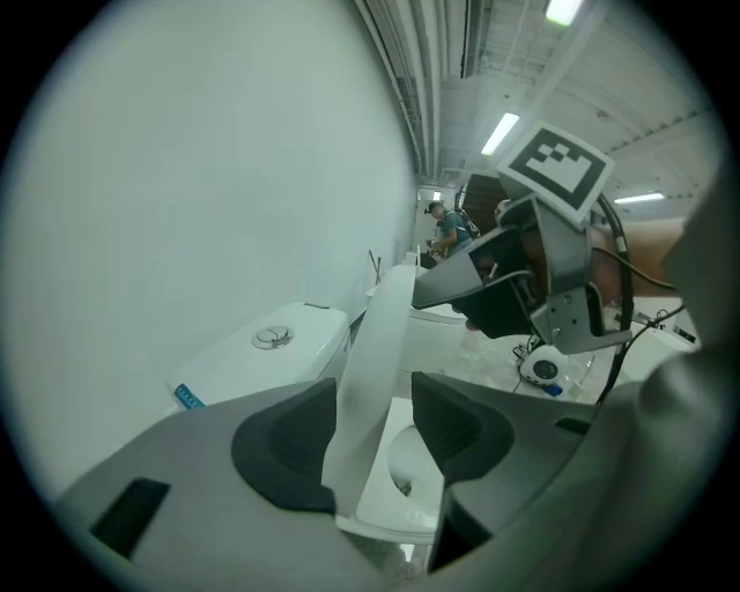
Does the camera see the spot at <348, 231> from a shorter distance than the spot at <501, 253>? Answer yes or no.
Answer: no
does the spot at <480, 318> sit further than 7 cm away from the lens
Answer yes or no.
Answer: yes
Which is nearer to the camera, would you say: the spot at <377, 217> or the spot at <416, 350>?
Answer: the spot at <416, 350>
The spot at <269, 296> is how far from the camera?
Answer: approximately 61.2 cm
